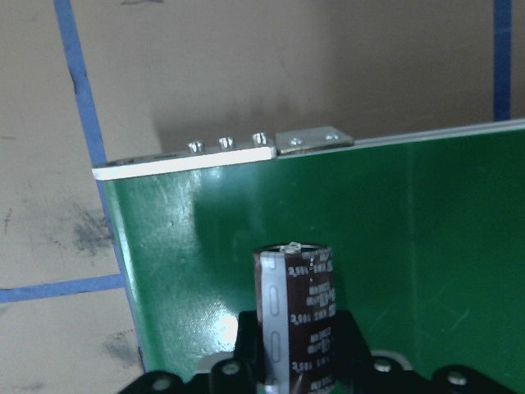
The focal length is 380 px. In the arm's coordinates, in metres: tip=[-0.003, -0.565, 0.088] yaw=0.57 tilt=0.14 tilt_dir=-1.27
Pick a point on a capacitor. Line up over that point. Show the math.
Capacitor: pixel (294, 272)
Going straight down, the gripper lands at: (294, 334)
Error right in the image: about 0.000 m
Error up in the image: about 0.038 m
Image right, in the arm's axes = (cos(yaw), sin(yaw)) = (cos(0.57), sin(0.57)) = (0.842, 0.540)
Image up, in the arm's axes = (-sin(yaw), cos(yaw)) = (-0.540, 0.842)
Move = error right * image right + error up * image up = 0.000 * (0.842, 0.540) + 0.038 * (-0.540, 0.842) = (-0.021, 0.032) m
Target = tip + move = (-0.003, -0.565) + (-0.021, 0.032) = (-0.024, -0.533) m
Distance to move = sqrt((-0.021)^2 + 0.032^2) = 0.038 m
Lined up already (within 0.02 m)? 0.038 >= 0.02, so no
